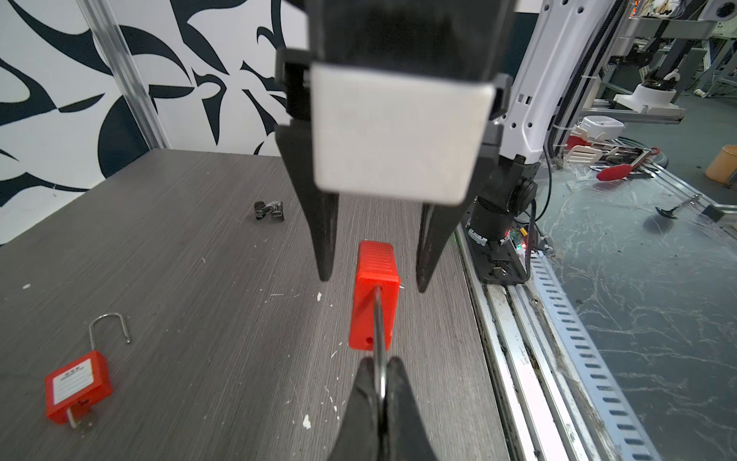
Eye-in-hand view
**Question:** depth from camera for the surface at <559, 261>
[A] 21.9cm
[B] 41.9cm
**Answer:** [B]

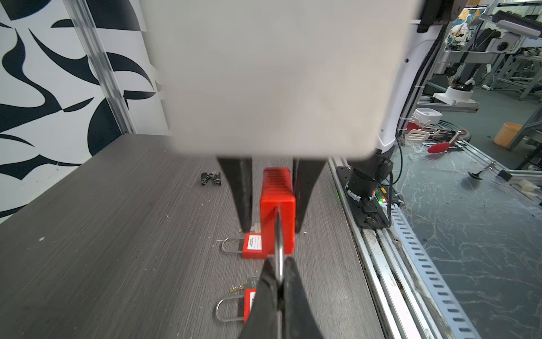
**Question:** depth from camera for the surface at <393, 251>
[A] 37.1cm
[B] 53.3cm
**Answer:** [A]

